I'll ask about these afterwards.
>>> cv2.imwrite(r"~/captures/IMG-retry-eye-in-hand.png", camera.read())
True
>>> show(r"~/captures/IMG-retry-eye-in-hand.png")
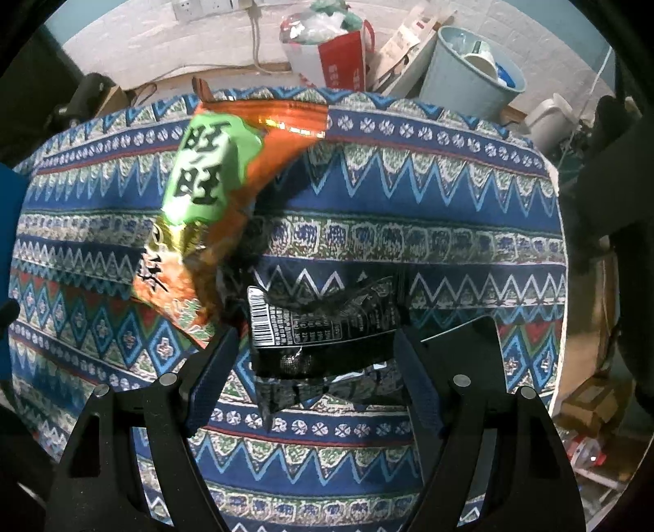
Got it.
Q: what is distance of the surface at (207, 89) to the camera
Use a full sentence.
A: Along the camera's viewing axis, the surface at (207, 89) is 11.2 cm out.
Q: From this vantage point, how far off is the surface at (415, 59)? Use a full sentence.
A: The range from the camera to the surface at (415, 59) is 40.9 cm.
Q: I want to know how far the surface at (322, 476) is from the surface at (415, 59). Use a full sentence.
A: The actual distance between the surface at (322, 476) and the surface at (415, 59) is close to 72.6 cm.
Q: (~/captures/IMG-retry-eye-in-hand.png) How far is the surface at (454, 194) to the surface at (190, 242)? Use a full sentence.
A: The Euclidean distance from the surface at (454, 194) to the surface at (190, 242) measures 16.9 cm.
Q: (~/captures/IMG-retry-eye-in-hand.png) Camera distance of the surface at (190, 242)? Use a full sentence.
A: As far as I can tell, the surface at (190, 242) is 10.3 cm from the camera.
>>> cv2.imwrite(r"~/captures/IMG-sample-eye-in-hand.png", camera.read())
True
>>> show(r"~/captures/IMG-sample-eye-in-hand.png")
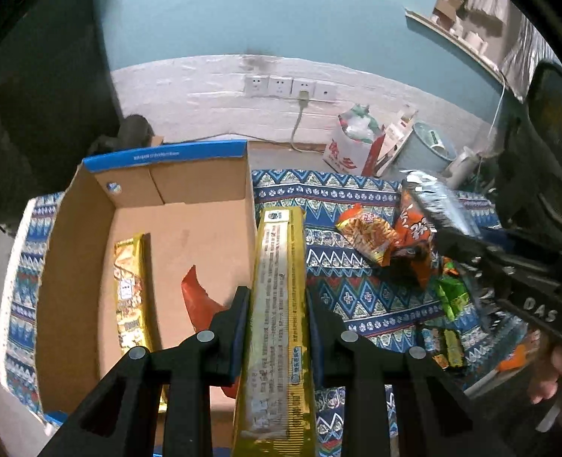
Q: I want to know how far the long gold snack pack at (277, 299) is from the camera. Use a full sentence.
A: In camera coordinates, the long gold snack pack at (277, 299) has a depth of 10.5 cm.
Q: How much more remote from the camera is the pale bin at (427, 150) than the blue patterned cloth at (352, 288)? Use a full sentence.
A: Taking the blue patterned cloth at (352, 288) as the reference, the pale bin at (427, 150) is farther away by 44.8 cm.
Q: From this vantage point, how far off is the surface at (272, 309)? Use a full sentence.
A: Measured from the camera, the surface at (272, 309) is 10.2 cm away.
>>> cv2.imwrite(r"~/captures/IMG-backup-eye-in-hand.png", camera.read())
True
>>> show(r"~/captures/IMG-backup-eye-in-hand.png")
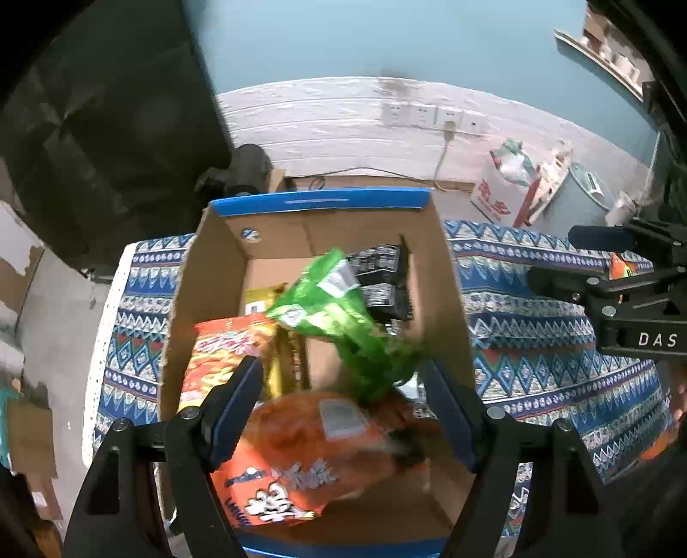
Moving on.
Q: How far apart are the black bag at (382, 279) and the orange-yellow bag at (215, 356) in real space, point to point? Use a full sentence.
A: Going straight from the black bag at (382, 279) to the orange-yellow bag at (215, 356) covers 16.0 cm.
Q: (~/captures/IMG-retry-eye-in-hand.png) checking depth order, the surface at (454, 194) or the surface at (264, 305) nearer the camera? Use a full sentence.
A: Between the surface at (454, 194) and the surface at (264, 305), the one closer to the camera is the surface at (264, 305).
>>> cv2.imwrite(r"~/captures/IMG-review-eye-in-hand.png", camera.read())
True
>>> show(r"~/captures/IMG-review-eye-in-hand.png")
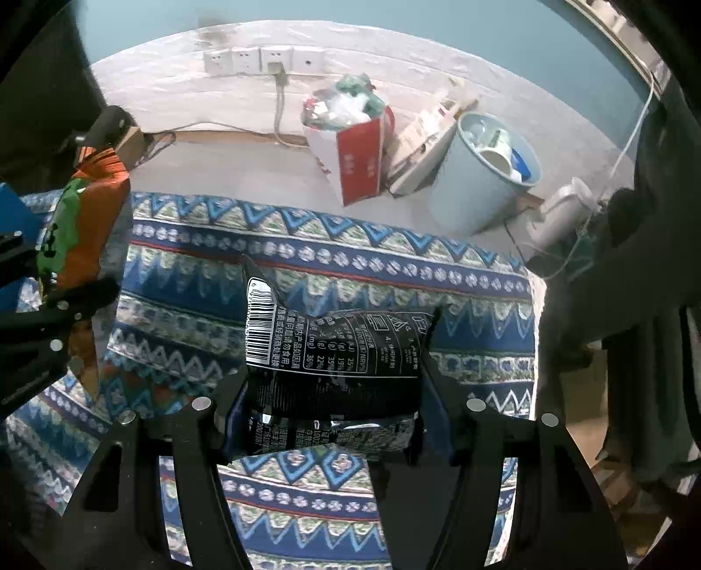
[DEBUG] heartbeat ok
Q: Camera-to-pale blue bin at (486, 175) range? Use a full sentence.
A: Along the camera's viewing axis, the pale blue bin at (486, 175) is 47.2 cm out.
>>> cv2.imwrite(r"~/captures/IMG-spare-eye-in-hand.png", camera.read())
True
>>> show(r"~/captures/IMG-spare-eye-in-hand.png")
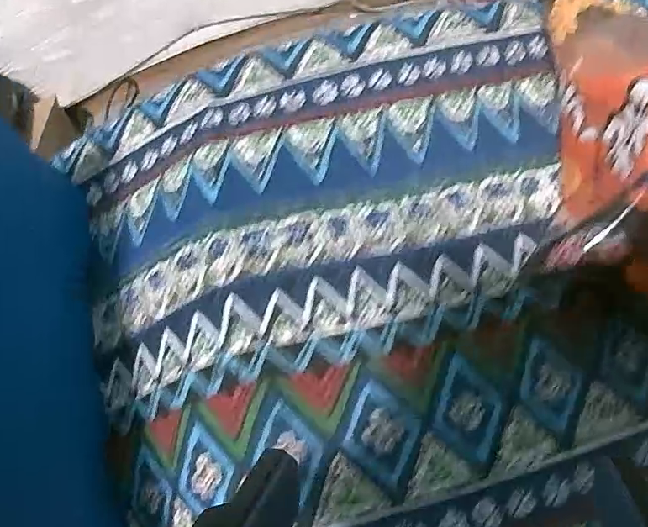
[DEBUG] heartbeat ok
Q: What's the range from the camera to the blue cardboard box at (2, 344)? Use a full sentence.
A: Along the camera's viewing axis, the blue cardboard box at (2, 344) is 16.6 cm out.
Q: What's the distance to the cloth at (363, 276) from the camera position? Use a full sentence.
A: In camera coordinates, the cloth at (363, 276) has a depth of 21.4 cm.
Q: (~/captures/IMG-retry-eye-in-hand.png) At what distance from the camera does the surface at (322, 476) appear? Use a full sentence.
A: The distance from the camera to the surface at (322, 476) is 13.4 cm.
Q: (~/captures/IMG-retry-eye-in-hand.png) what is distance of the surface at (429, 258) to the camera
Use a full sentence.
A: In camera coordinates, the surface at (429, 258) has a depth of 15.6 cm.
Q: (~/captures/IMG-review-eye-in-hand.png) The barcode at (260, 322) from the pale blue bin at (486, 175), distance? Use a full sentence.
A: Measured in 3D, the distance from the barcode at (260, 322) to the pale blue bin at (486, 175) is 56.1 cm.
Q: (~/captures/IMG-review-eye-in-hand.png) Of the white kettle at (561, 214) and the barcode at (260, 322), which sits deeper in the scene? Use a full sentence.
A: For the white kettle at (561, 214) versus the barcode at (260, 322), the deeper object is the white kettle.
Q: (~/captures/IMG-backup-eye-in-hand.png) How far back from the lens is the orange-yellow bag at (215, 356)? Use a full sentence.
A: The distance between the lens and the orange-yellow bag at (215, 356) is 17.2 cm.
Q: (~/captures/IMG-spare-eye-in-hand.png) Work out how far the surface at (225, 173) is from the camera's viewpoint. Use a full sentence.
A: Looking through the camera, the surface at (225, 173) is about 24.1 cm away.
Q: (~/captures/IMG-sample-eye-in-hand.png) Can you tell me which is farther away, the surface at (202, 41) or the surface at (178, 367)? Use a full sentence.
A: When the surface at (202, 41) and the surface at (178, 367) are compared by camera distance, the farther is the surface at (202, 41).
